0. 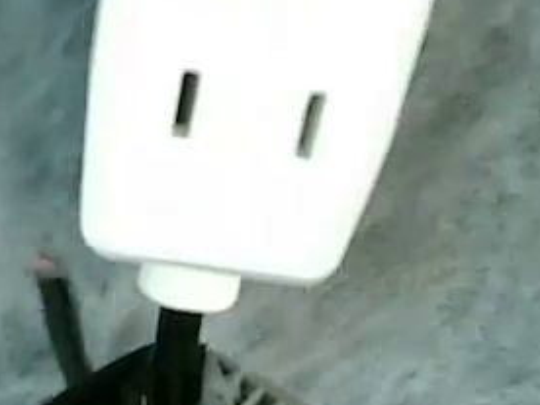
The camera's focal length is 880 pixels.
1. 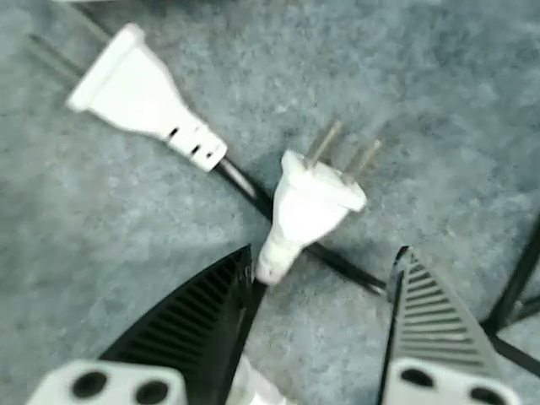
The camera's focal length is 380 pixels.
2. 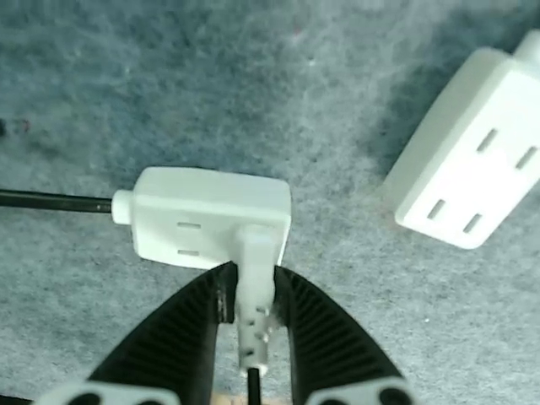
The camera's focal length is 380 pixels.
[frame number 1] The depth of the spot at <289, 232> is 0.10 m.
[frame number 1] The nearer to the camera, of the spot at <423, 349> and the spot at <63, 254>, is the spot at <423, 349>.
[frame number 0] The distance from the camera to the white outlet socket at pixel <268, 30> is 0.09 m.
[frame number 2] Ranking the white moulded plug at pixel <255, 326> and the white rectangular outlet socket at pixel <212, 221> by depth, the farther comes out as the white rectangular outlet socket.
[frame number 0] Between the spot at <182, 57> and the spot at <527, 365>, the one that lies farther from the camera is the spot at <527, 365>.
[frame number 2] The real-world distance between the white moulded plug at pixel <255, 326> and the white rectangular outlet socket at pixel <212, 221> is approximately 0.04 m.
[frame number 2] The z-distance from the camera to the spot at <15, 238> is 0.16 m.
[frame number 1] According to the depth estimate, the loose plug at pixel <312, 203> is 0.10 m from the camera.
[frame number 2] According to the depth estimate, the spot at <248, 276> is 0.12 m from the camera.
